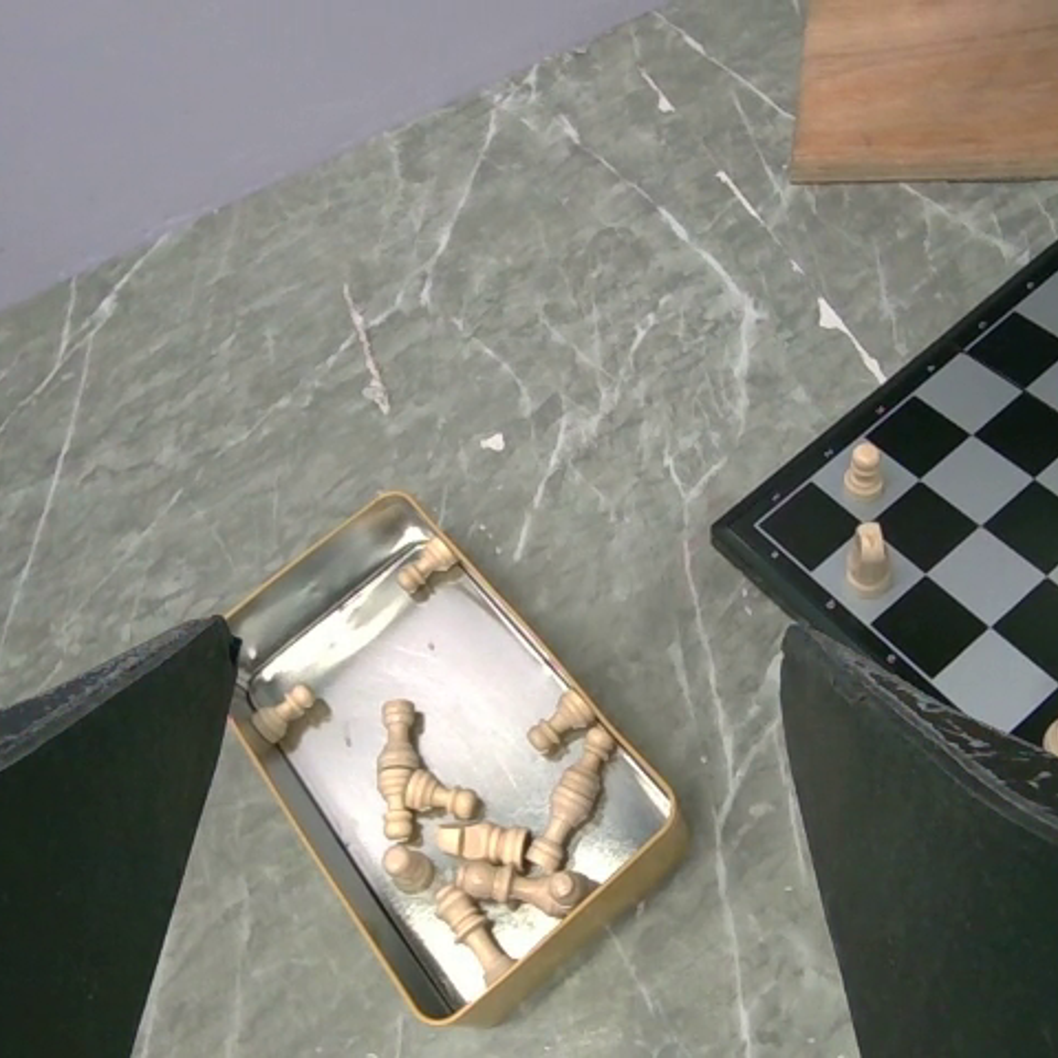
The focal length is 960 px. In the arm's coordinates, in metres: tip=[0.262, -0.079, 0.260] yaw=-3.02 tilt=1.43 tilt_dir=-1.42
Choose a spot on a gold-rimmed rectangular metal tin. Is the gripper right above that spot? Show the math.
Gold-rimmed rectangular metal tin: pixel (437, 649)
Where the gripper would land: (664, 917)
Error right in the image ≈ -0.096 m
Error up in the image ≈ 0.116 m
Image right, in the arm's axes = (cos(yaw), sin(yaw)) = (cos(-3.02), sin(-3.02)) = (-0.993, -0.121)
Image up, in the arm's axes = (-sin(yaw), cos(yaw)) = (0.121, -0.993)
Move = error right × image right + error up × image up = -0.096 × (-0.993, -0.121) + 0.116 × (0.121, -0.993) = (0.109, -0.104) m
Target = tip + move = (0.262, -0.079) + (0.109, -0.104) = (0.371, -0.183) m
Length of the move = √(0.109² + (-0.104)²) = 0.151 m
Lined up (within 0.02 m)? 0.151 ≥ 0.02, so no
